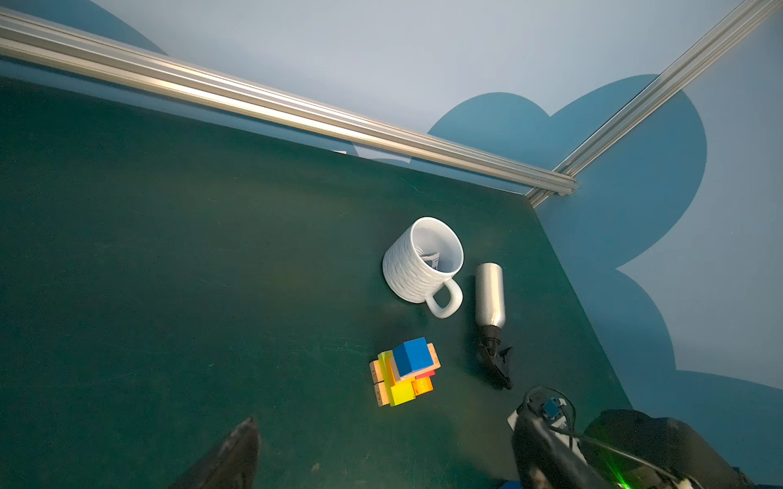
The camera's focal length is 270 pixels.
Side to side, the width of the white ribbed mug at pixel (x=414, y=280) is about 11.7 centimetres.
